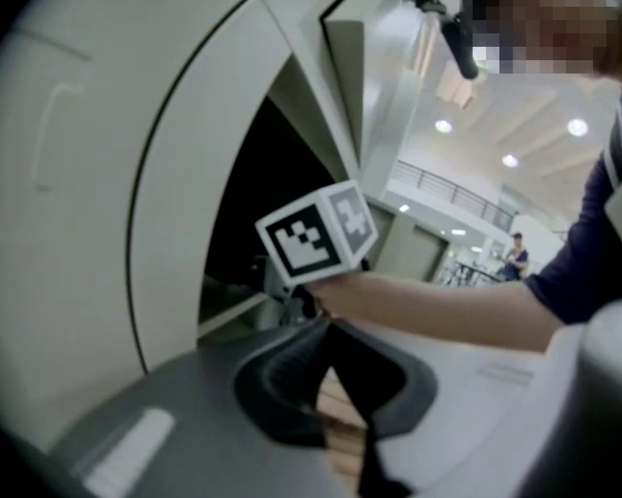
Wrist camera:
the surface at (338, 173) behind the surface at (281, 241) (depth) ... 66 mm
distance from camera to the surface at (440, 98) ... 2755 mm
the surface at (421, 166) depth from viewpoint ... 4683 mm
